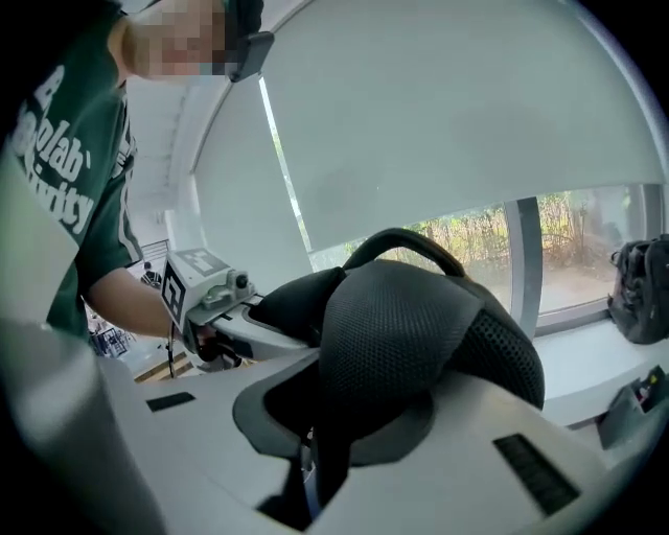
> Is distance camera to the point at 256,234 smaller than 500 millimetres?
no
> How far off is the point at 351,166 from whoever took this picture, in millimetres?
Its depth is about 544 millimetres.
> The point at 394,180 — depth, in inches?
Around 18.9 inches.
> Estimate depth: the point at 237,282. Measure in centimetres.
Around 17.9 centimetres.
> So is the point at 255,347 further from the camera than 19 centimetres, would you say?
no
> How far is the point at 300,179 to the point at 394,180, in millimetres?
It comes to 445 millimetres.
